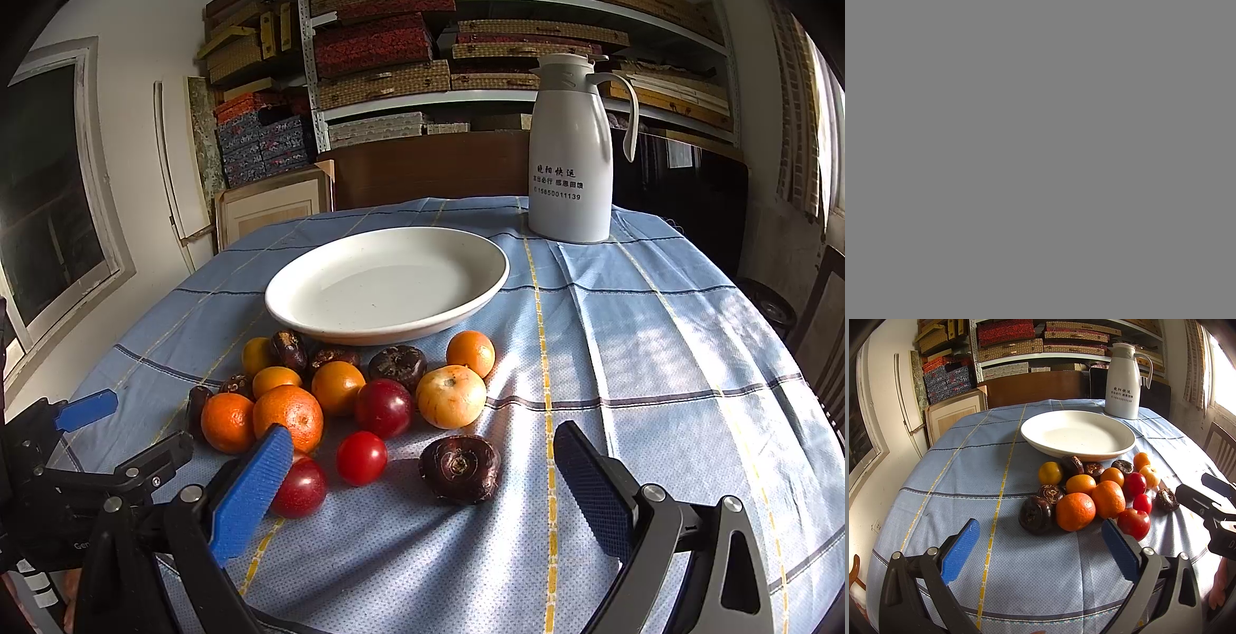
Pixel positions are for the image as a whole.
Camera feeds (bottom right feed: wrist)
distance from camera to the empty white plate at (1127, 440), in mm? 280 millimetres
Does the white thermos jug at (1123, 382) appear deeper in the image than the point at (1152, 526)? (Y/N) Y
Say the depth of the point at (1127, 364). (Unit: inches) 13.1 inches
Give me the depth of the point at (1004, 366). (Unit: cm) 96.3 centimetres
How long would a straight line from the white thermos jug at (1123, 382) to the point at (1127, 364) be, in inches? 2.9 inches
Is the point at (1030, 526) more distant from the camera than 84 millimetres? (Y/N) Y
